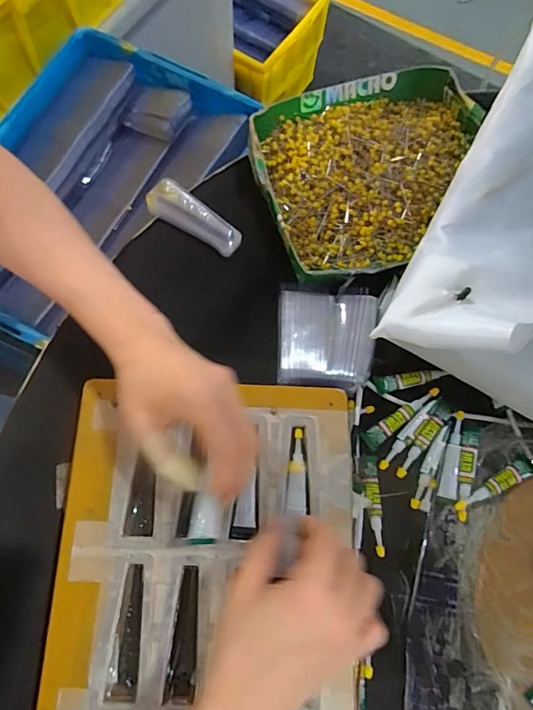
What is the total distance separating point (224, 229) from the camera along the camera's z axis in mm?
450

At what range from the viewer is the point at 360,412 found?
0.41 metres

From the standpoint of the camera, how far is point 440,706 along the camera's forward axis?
0.35m

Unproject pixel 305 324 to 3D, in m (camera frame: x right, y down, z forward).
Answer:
(0.038, -0.029, 0.429)

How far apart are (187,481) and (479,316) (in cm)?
24.8

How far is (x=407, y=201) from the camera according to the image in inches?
18.86

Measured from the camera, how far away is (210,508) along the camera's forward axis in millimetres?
289

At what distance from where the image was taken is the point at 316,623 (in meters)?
0.24

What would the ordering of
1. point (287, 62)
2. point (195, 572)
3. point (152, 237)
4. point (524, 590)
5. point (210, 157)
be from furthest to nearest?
point (287, 62)
point (210, 157)
point (152, 237)
point (524, 590)
point (195, 572)

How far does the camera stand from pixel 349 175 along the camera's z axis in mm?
465

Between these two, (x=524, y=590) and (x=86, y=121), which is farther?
(x=86, y=121)

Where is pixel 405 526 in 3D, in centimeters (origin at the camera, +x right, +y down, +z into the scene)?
(12.5, 15.5, 38.9)

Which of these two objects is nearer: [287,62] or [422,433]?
[422,433]

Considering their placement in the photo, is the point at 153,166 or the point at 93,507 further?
the point at 153,166

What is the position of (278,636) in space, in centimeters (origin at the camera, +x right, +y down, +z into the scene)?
(0.7, 15.6, 23.5)

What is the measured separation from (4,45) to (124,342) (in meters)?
0.68

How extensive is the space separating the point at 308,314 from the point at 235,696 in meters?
0.31

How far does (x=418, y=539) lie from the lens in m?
0.38

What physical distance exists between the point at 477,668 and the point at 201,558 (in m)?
0.25

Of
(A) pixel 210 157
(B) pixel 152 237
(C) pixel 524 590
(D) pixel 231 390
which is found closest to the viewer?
(D) pixel 231 390

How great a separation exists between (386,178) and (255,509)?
35.8 centimetres

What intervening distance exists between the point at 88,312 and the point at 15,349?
1.620ft

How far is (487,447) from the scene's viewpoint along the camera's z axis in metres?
0.41
